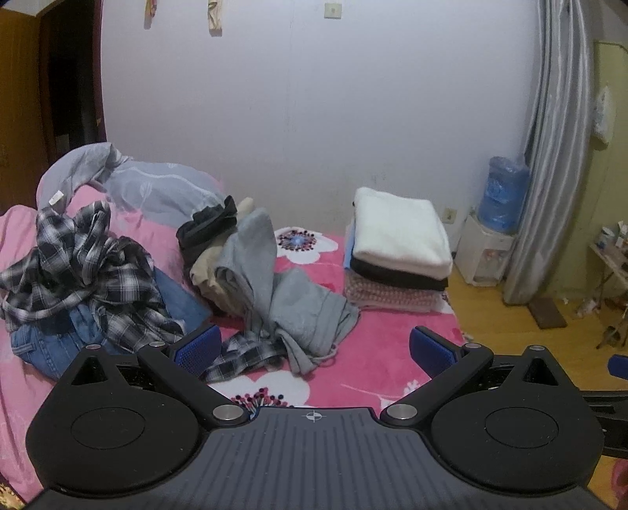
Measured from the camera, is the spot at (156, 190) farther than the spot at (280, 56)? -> nope
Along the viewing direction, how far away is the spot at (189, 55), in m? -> 1.2
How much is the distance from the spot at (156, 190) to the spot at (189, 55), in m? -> 1.1
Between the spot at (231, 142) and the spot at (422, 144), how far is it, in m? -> 1.0
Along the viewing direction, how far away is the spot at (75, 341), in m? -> 0.4
